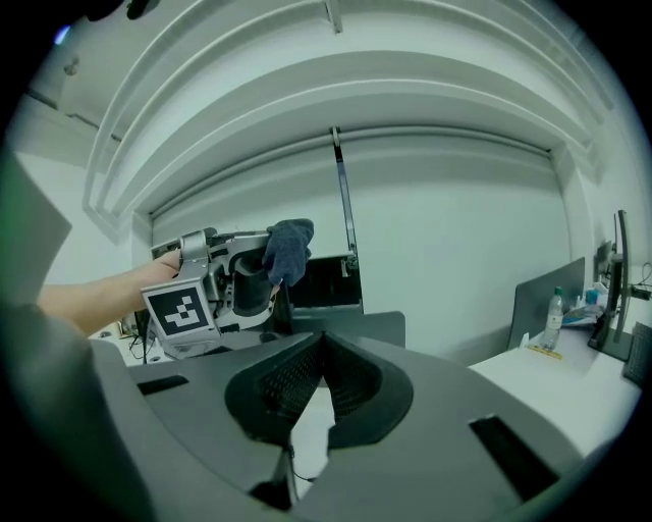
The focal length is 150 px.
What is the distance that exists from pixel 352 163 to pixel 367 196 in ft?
0.593

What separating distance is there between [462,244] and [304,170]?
32.39 inches

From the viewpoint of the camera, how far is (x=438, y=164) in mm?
569

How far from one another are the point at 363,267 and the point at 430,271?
11.72 inches

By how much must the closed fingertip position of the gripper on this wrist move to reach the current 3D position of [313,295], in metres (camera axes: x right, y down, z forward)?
(-0.047, 0.117, 0.603)

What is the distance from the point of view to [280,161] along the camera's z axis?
72.5 cm

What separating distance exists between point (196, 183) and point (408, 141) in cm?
132.6

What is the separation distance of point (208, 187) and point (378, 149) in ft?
3.470

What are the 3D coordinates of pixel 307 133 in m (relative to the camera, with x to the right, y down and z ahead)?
(-0.088, -0.625, 0.636)

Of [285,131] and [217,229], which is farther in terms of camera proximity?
[217,229]

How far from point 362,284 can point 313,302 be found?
0.802 feet

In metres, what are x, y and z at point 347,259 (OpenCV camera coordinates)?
(0.101, 0.002, 0.665)

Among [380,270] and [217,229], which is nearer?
[380,270]

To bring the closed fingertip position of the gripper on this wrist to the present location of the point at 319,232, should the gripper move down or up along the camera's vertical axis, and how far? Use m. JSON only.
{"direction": "up", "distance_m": 0.170}

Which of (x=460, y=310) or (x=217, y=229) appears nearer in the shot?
(x=460, y=310)

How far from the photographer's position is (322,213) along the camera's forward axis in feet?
2.237

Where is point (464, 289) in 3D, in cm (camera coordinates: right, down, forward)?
(63.2, 13.7, 55.2)

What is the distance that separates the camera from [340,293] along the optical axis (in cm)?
68.0

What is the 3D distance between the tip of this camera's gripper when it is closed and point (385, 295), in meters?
0.594

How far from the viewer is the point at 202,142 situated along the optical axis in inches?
23.21

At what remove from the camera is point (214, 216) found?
31.95 inches

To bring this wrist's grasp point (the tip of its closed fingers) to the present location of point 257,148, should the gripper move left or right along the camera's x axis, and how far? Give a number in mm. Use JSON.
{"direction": "left", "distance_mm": 355}

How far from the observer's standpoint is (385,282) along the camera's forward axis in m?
0.627

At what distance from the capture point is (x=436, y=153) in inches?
22.36

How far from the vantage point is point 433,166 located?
1.887 ft
